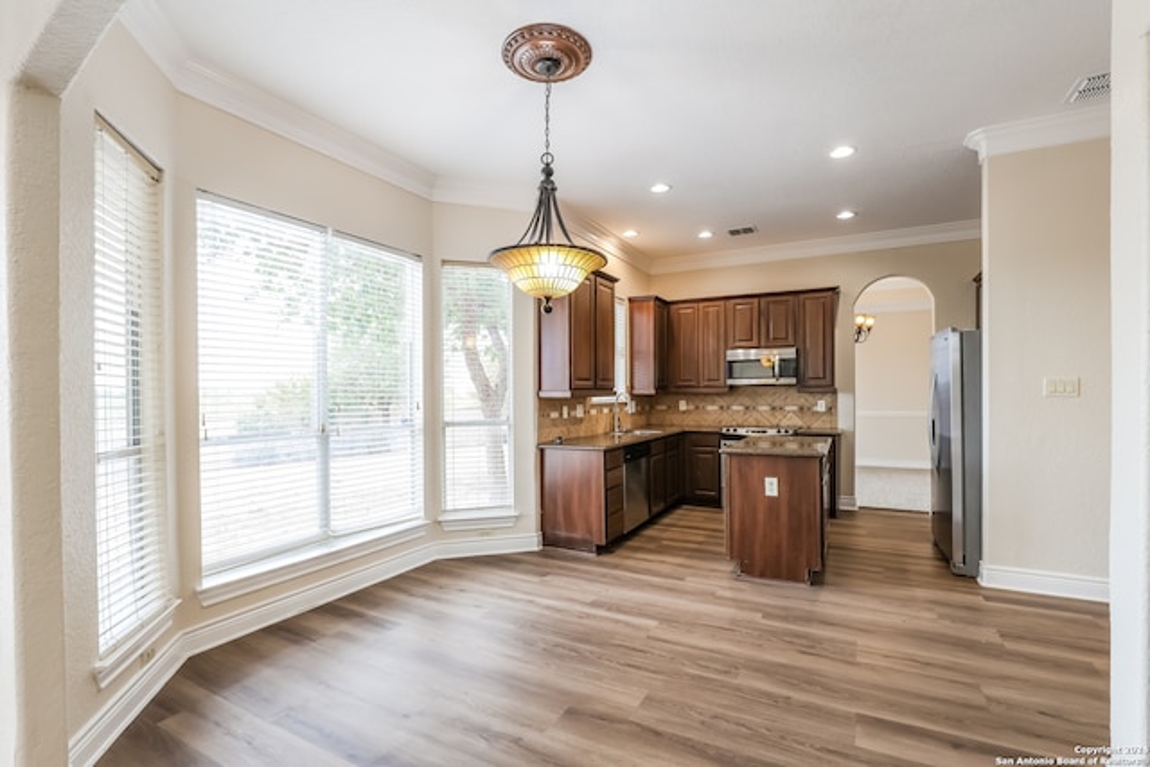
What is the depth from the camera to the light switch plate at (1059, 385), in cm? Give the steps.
Edges: (1043, 387), (1080, 387)
Real size parallel to the image plane: about 24.9 cm
Apparent size = 1080 - 1043 = 37 px
Focal length: about 520 px
Distance = focal length * real size / apparent size = 520 * 24.9 / 37 = 349.9 cm
